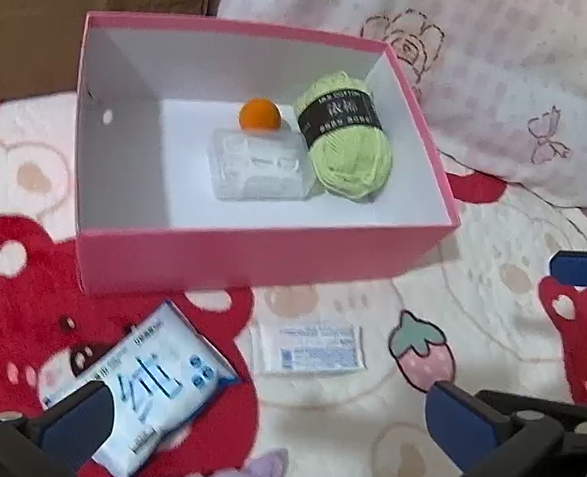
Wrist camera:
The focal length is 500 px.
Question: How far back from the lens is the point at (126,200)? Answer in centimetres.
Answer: about 40.5 cm

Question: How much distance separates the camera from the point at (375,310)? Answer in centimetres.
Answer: about 44.2 cm

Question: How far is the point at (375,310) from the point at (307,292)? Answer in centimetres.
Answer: about 6.6 cm

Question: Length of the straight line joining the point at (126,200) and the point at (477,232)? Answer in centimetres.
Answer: about 36.3 cm

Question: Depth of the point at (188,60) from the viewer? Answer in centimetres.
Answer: about 42.4 cm

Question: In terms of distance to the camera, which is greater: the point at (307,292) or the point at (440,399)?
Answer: the point at (307,292)

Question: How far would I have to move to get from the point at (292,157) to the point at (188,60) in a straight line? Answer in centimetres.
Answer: about 13.0 cm

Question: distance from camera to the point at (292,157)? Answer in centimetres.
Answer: about 45.0 cm

